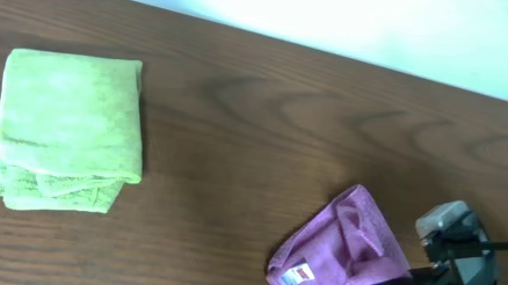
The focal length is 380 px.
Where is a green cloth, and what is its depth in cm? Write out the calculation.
Position in the image: (67, 162)
Endpoints: (60, 209), (76, 56)
Size in pixels = sqrt((76 - 60)^2 + (209 - 56)^2) = 154 px
Real size ≈ 15.1 cm
Depth = focal length * real size / size in pixels = 380 * 15.1 / 154 = 37.3 cm
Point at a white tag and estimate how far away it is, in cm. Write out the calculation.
Position in the image: (299, 273)
Endpoints: (282, 284), (310, 269)
Size in pixels = sqrt((310 - 282)^2 + (284 - 269)^2) = 32 px
Real size ≈ 3.6 cm
Depth = focal length * real size / size in pixels = 380 * 3.6 / 32 = 42.8 cm
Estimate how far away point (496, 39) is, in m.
0.514
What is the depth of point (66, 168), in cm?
34.2
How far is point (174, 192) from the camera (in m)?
0.402
